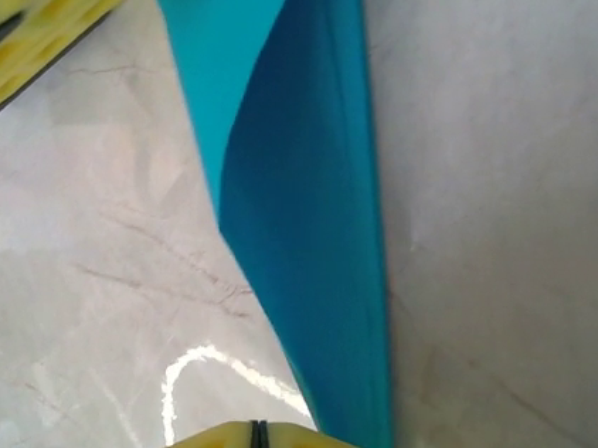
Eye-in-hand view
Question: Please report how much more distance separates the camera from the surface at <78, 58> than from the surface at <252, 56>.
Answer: 3.2 centimeters.

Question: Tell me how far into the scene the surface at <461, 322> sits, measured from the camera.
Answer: 8.0 centimeters.

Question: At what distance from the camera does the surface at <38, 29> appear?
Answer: 7.1 centimeters.

